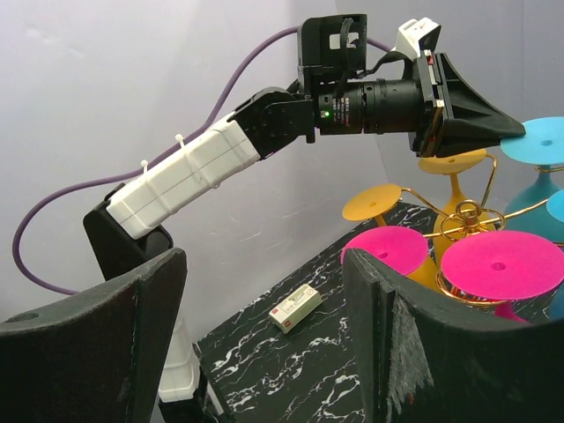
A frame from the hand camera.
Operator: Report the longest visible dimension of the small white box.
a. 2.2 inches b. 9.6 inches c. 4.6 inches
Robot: c. 4.6 inches
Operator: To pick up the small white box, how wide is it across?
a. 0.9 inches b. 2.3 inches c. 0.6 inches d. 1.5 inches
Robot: b. 2.3 inches
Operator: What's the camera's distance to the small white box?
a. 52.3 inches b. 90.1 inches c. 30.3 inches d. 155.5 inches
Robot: c. 30.3 inches
